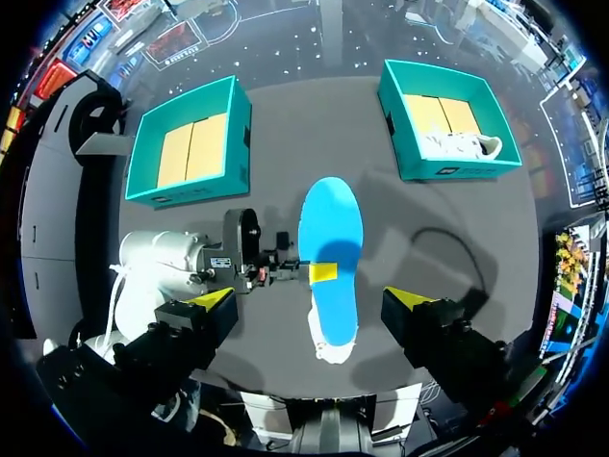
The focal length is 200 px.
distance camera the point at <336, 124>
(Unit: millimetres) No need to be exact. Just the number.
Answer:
503
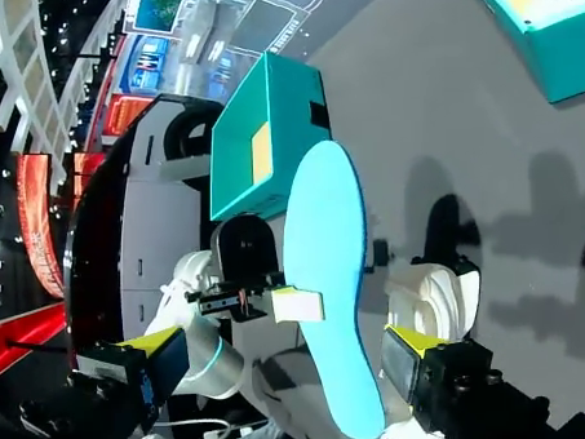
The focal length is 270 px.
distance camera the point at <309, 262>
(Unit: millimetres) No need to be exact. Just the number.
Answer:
208
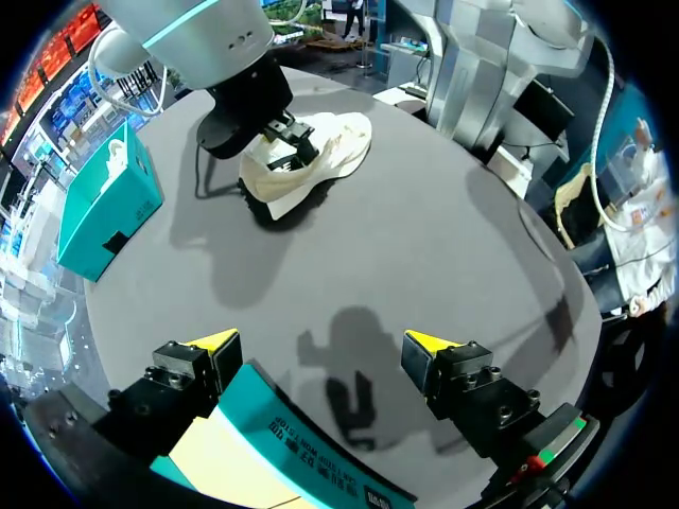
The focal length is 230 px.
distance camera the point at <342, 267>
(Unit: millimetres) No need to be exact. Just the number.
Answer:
329
